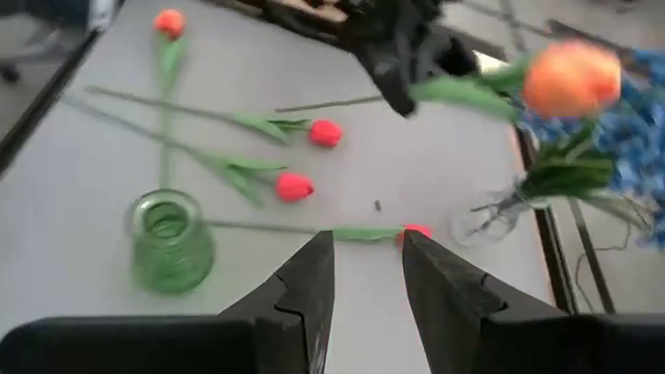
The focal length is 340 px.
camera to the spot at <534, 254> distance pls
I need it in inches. 21.4 inches.
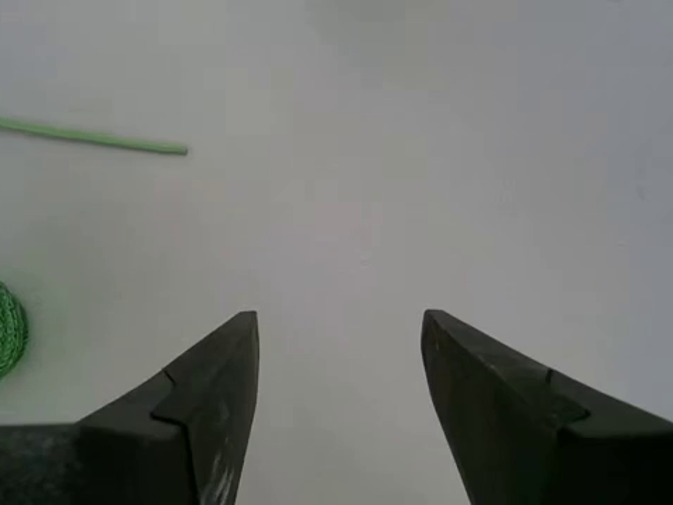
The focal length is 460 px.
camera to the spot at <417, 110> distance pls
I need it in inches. 11.1 inches.
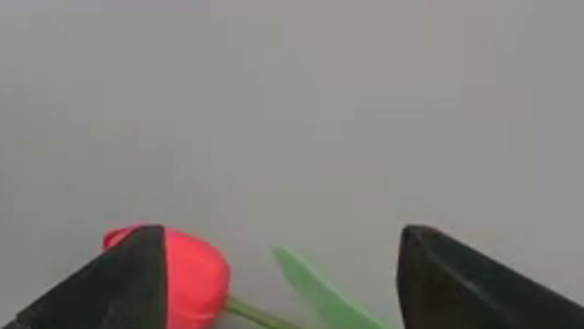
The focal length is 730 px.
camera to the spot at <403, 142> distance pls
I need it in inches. 13.5 inches.
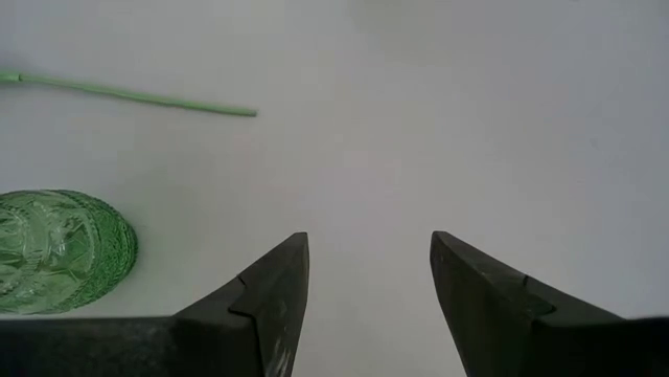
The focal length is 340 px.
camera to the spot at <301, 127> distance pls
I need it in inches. 10.6 inches.
